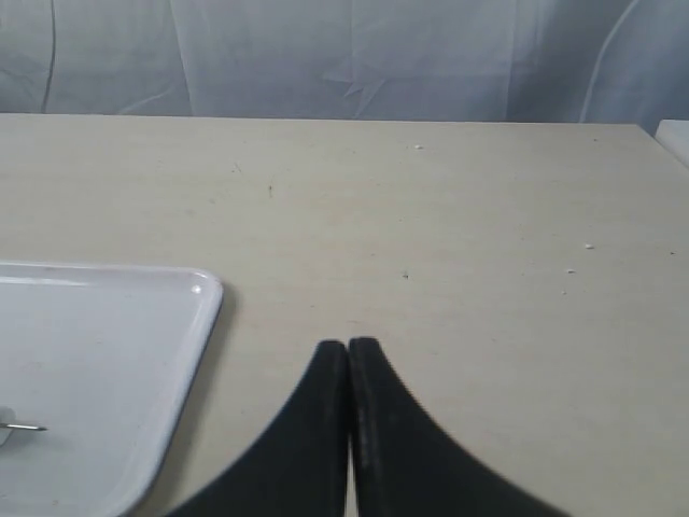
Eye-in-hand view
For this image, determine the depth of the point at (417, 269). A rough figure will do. 41 cm
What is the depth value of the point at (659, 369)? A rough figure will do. 33 cm
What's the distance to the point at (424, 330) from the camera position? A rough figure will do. 36 cm
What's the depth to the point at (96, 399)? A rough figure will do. 31 cm
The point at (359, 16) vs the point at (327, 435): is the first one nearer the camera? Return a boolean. false
